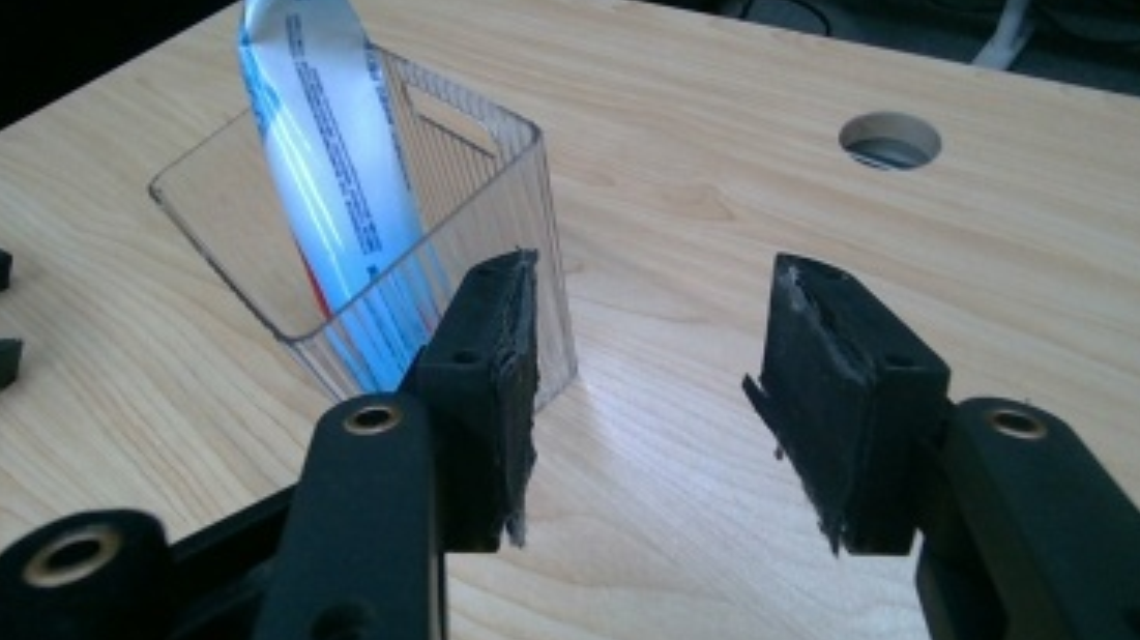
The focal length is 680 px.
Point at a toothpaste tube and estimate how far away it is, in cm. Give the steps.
Location: (312, 76)
Opposite edges: (272, 167), (392, 134)
Span in the image = √((392 − 272)² + (167 − 134)²) = 124 px
True span ≈ 4.1 cm
Depth = focal length × true span / span in the image = 680 × 4.1 / 124 = 22.5 cm
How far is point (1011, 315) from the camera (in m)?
0.269
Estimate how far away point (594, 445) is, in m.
0.254
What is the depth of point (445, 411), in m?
0.074
